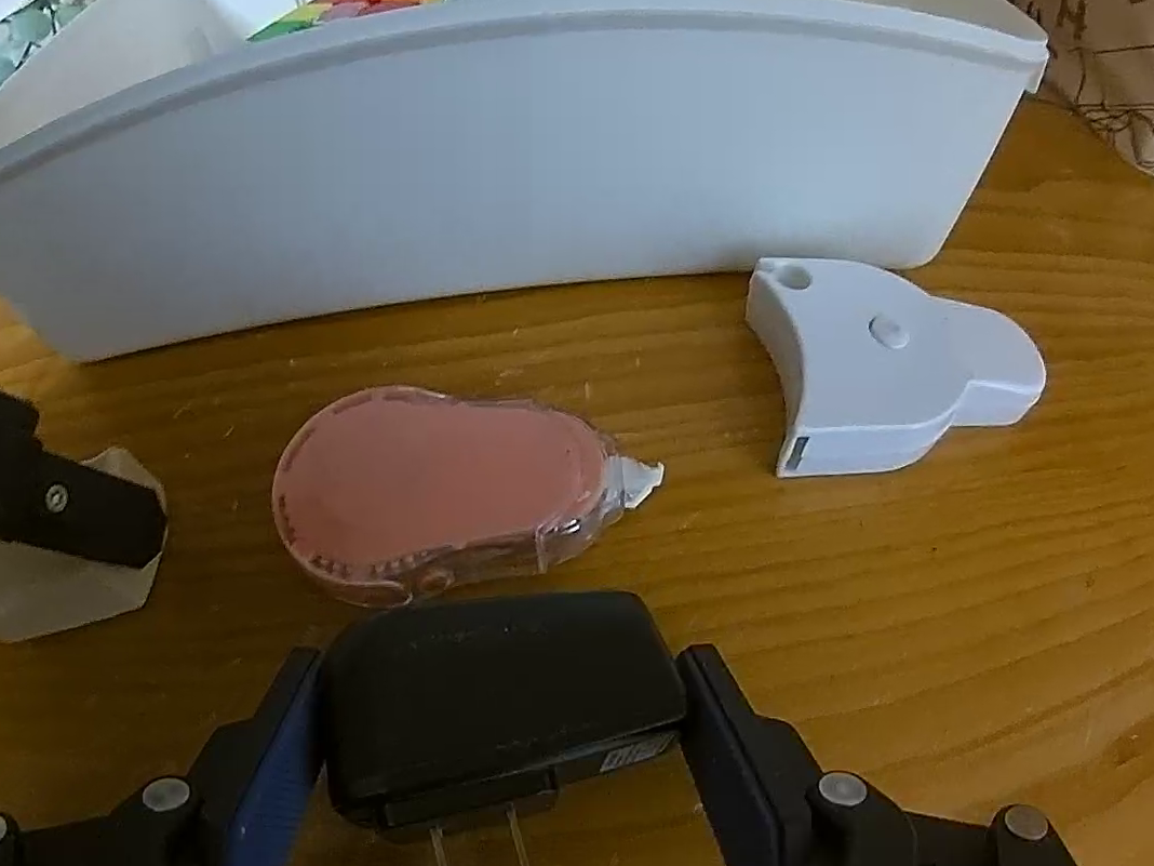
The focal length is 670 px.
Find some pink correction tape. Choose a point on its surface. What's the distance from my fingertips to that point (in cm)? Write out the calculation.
Where the fingertips would meet: at (513, 670), depth ≈ 12.9 cm
Pink correction tape: at (431, 496), depth ≈ 13.3 cm
Ahead = object depth - fingertip depth = 13.3 - 12.9 = 0.4 cm
Right of the fingertips ≈ -1.6 cm
Down from the fingertips ≈ -3.5 cm
Distance = √(ahead² + right² + down²) = √(0.4² + (-1.6)² + (-3.5)²) = 3.9 cm
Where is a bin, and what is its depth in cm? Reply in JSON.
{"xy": [475, 177], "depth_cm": 14.0}
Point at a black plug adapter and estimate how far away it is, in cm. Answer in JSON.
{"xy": [496, 707], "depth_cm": 9.6}
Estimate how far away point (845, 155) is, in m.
0.131
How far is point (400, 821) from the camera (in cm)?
9.2
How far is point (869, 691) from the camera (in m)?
0.117
